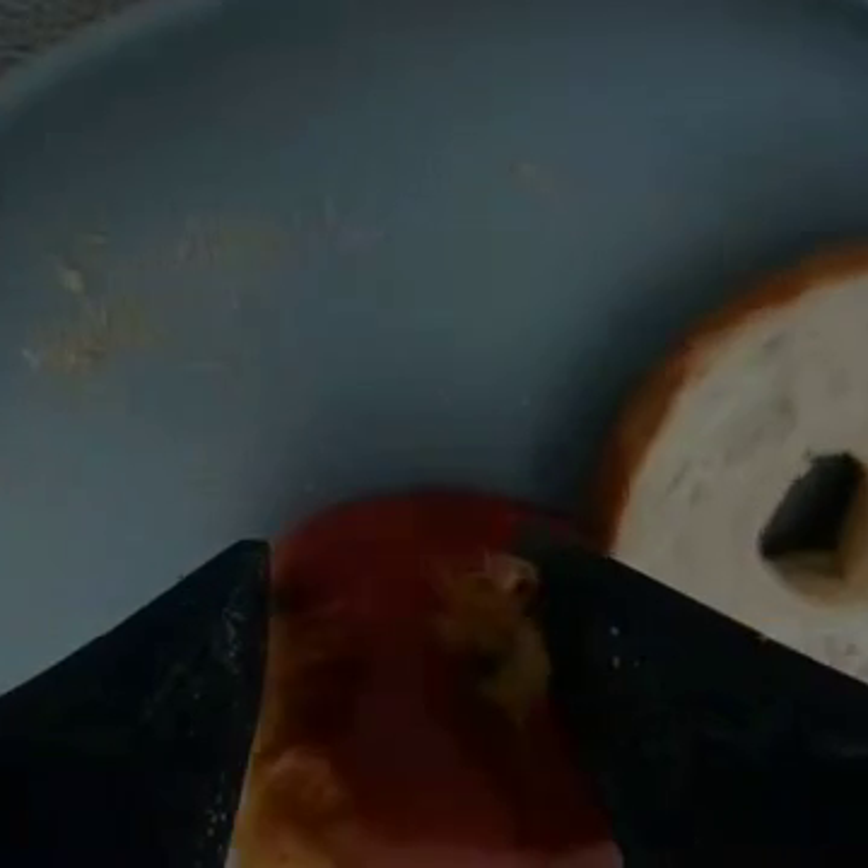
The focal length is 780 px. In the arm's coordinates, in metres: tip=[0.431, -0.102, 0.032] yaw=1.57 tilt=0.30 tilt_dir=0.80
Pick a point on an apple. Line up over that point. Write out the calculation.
Apple: at (396, 640)
Spot straight below the gripper: (415, 578)
Error right in the picture ≈ -0.005 m
Error up in the picture ≈ -0.005 m
Picture right, in the arm's axes = (cos(yaw), sin(yaw)) = (cos(1.57), sin(1.57)) = (0.001, 1.000)
Picture up, in the arm's axes = (-sin(yaw), cos(yaw)) = (-1.000, 0.001)
Move = error right × picture right + error up × picture up = -0.005 × (0.001, 1.000) + (-0.005) × (-1.000, 0.001) = (0.005, -0.005) m
New position = tip + move = (0.431, -0.102) + (0.005, -0.005) = (0.436, -0.107) m
Length of the move = √(0.005² + (-0.005)²) = 0.007 m
Lined up before the move (within 0.02 m)? 0.007 < 0.02, so yes
